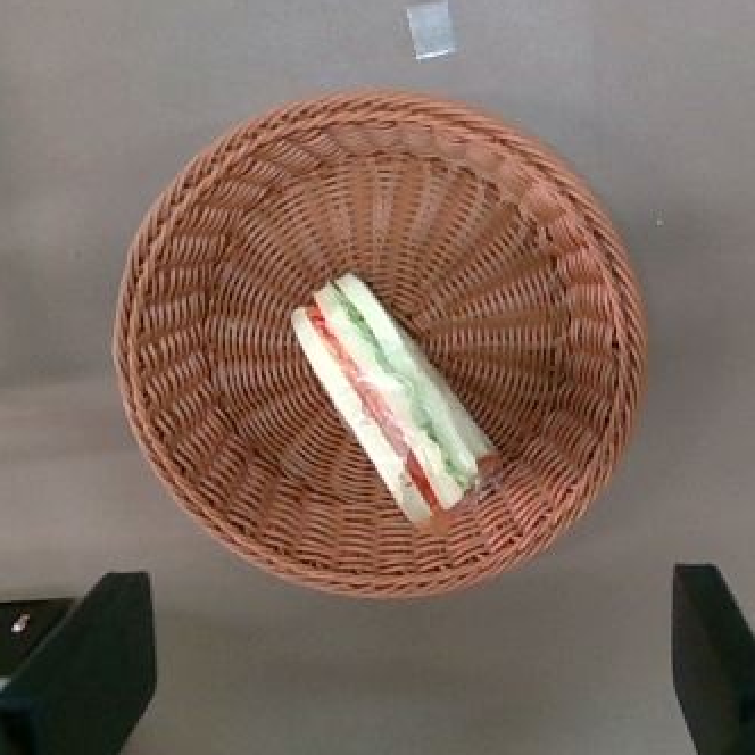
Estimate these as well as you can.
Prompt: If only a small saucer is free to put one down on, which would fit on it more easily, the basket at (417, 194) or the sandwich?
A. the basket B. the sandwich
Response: B

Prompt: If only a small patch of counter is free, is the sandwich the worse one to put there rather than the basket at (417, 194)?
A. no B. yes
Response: A

